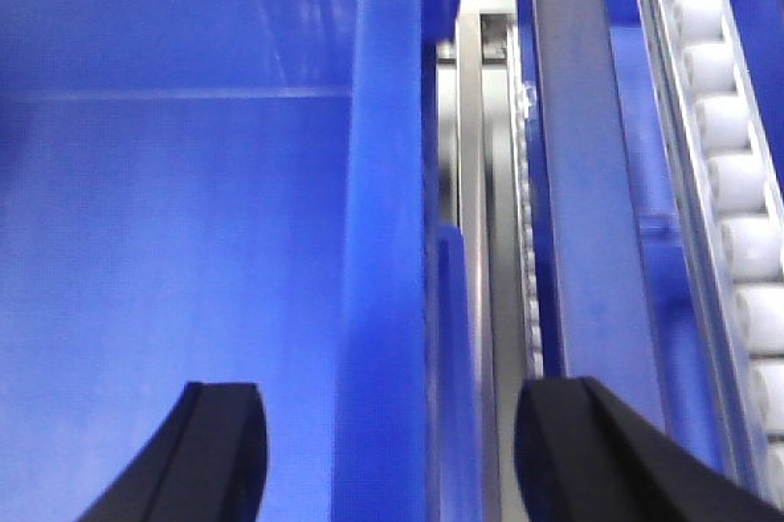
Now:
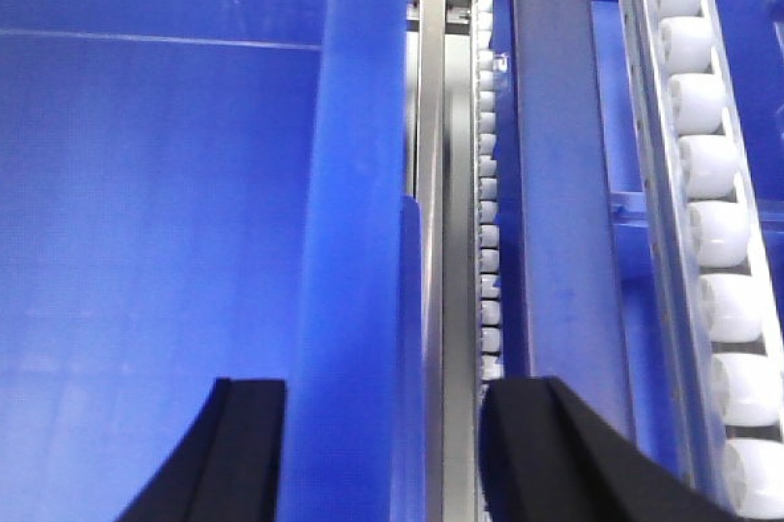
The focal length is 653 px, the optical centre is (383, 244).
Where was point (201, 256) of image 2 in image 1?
[259, 287]
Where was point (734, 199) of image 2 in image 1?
[764, 213]
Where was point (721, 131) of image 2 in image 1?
[748, 150]
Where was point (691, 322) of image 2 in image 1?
[728, 333]
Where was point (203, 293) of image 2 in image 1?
[261, 321]
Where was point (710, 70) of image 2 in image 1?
[734, 91]
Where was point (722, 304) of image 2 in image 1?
[757, 313]
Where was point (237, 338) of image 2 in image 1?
[294, 362]
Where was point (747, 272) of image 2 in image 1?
[782, 285]
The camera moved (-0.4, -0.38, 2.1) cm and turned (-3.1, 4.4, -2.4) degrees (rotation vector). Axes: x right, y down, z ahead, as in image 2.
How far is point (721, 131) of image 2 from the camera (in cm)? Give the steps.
Same point in image 1: (748, 150)
Lens distortion: small
Corrected for the turn = (748, 150) rotated by (3.1, -4.4, 2.4) degrees = (692, 132)
Disparity in x = 692 - 721 = -29 px
Pixels from centre = 692 - 383 = 309 px
Depth = (focal length * move right - pixels from centre * move ahead) / disparity = (653 * (-0.4) - 309 * 2.1) / (-29) = (-261.2 - 648.9) / (-29) = -910.1 / (-29) = 31.4 cm
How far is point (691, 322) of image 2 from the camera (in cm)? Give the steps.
Same point in image 1: (728, 333)
Lens distortion: small
Corrected for the turn = (728, 333) rotated by (3.1, -4.4, 2.4) degrees = (661, 307)
Disparity in x = 661 - 691 = -30 px
Pixels from centre = 661 - 383 = 278 px
Depth = (focal length * move right - pixels from centre * move ahead) / disparity = (653 * (-0.4) - 278 * 2.1) / (-30) = (-261.2 - 583.8) / (-30) = -845 / (-30) = 28.2 cm
